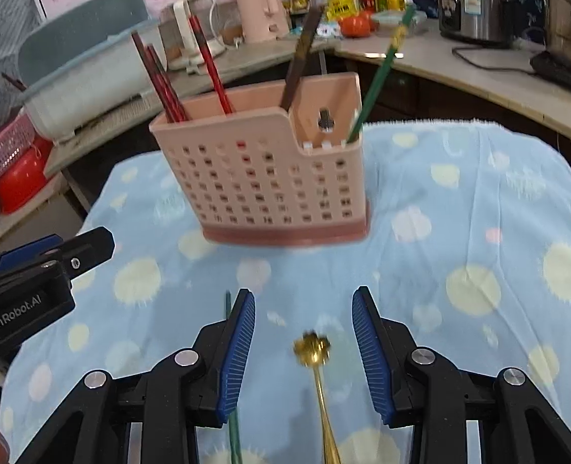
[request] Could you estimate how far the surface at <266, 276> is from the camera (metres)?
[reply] I'd say 0.299 m.
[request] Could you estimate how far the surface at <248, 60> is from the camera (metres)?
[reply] I'd say 0.703 m.
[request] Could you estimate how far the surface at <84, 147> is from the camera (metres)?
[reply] I'd say 0.557 m.
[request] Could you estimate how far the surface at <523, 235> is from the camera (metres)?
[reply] I'd say 0.244 m.
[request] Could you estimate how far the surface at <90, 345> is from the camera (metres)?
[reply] I'd say 0.277 m.
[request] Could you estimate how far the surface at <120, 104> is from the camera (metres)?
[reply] I'd say 0.674 m.
